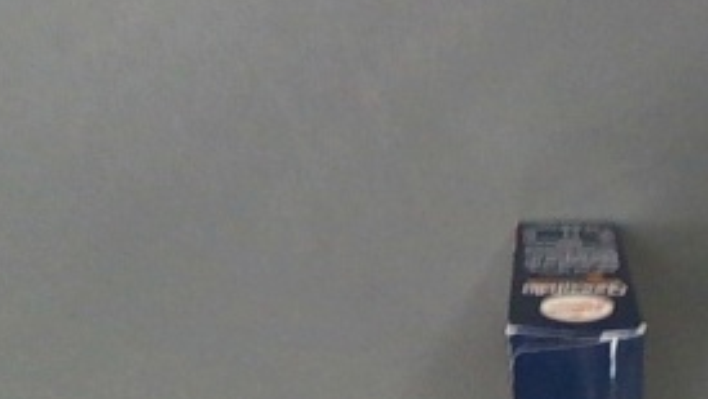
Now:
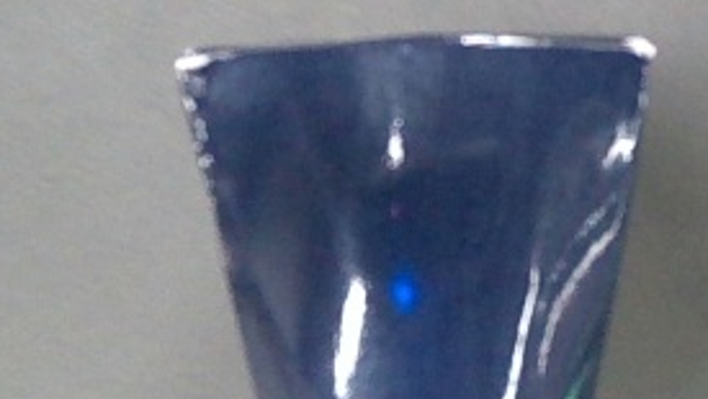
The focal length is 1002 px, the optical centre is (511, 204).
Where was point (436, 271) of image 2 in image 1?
moved
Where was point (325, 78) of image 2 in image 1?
moved
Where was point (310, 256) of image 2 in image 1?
moved
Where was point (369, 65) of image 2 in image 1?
moved
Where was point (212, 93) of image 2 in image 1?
moved
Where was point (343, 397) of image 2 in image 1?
moved
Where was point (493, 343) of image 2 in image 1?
moved
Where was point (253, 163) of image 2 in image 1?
moved
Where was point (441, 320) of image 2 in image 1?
moved
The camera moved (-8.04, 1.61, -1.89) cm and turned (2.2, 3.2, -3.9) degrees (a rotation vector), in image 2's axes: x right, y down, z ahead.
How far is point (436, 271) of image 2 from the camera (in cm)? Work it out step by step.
Match in image 1: it moved, so can't triangulate
Estimated depth ≈ 10.5 cm
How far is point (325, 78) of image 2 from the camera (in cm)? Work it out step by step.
Match in image 1: it moved, so can't triangulate
Estimated depth ≈ 11.2 cm
